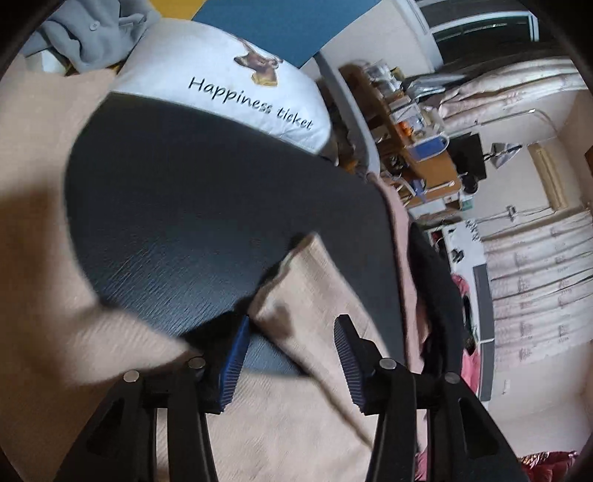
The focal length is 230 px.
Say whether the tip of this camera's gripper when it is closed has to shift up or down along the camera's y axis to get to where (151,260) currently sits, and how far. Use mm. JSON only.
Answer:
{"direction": "up", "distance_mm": 33}

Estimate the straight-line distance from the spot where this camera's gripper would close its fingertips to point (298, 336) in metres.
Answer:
0.022

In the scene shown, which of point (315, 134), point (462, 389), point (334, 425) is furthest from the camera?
point (315, 134)

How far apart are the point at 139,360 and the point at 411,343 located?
1.089 feet

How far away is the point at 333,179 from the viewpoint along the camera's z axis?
0.250 m

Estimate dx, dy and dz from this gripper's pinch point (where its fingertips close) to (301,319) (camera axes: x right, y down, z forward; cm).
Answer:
(0.6, 0.7, 1.9)

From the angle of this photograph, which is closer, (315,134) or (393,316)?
(393,316)

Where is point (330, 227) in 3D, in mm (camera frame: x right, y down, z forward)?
(36, -27, 216)

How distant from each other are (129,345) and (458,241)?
2879mm

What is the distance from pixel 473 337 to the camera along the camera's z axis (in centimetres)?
112.0

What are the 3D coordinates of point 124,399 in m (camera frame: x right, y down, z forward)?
(-0.056, 0.047, 0.049)

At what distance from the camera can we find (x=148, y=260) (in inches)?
3.80

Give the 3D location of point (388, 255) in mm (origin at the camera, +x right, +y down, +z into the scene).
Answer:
(136, -1, 304)

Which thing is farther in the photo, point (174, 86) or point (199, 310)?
point (174, 86)

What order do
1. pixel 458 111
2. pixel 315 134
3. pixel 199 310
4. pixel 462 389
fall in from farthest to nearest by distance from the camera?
pixel 458 111, pixel 315 134, pixel 199 310, pixel 462 389

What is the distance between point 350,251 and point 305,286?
0.297 ft

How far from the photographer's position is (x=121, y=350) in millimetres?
70

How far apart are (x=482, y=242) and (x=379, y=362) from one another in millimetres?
2994

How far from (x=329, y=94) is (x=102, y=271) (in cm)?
66.1

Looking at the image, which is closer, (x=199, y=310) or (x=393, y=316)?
(x=199, y=310)

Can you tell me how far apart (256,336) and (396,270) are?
25.4cm

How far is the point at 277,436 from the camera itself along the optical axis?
0.348ft

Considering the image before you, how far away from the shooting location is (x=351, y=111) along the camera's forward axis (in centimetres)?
45.2

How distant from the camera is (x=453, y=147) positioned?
5.170 ft

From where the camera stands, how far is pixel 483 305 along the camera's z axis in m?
1.956

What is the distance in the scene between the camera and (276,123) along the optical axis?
1.277 ft

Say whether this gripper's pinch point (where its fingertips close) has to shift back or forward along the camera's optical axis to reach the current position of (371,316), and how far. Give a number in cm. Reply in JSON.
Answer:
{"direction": "forward", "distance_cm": 10.1}
